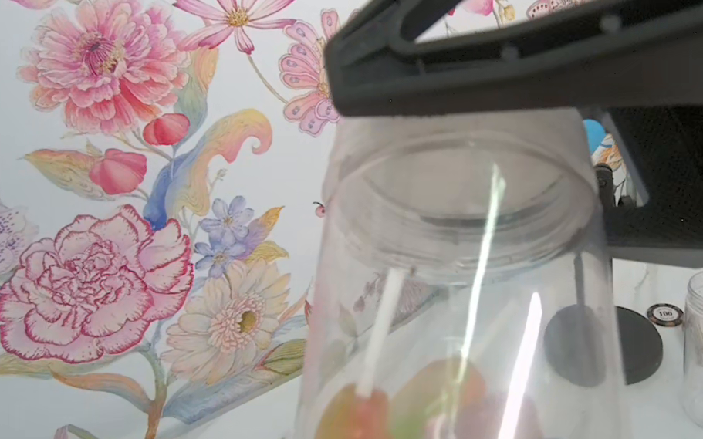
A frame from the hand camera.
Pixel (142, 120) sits 21 inches from the camera.
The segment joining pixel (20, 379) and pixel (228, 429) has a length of 7 inches.
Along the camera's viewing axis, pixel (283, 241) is 24 inches out.
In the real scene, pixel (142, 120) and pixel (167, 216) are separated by 3 inches, point to point.
